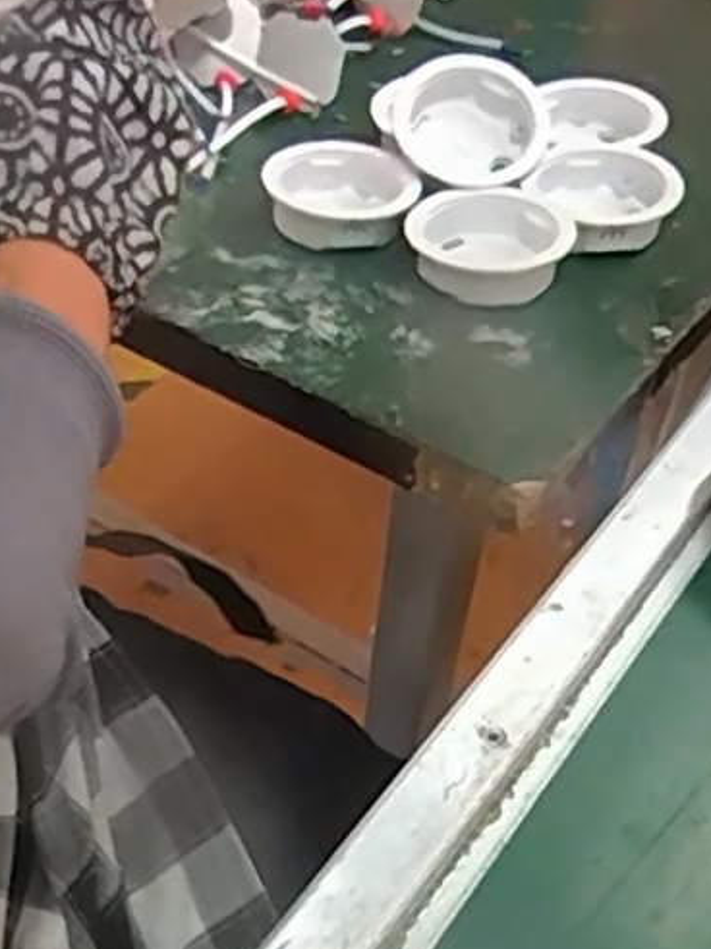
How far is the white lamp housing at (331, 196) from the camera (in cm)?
52.5
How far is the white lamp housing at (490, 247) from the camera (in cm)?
50.4
